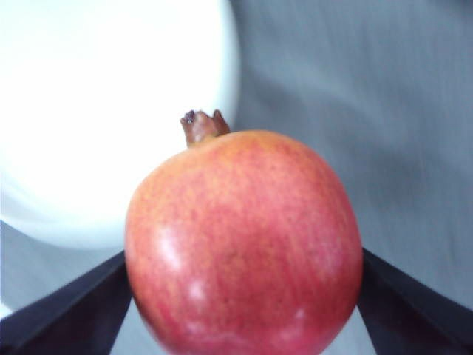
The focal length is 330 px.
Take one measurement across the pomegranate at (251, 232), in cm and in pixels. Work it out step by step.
True span ≈ 6.6 cm
Endpoints: (126, 232), (358, 232)
Span in pixels = 358 - 126 = 232 px
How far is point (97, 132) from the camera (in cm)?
22.4
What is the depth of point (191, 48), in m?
0.21
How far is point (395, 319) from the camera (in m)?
0.09
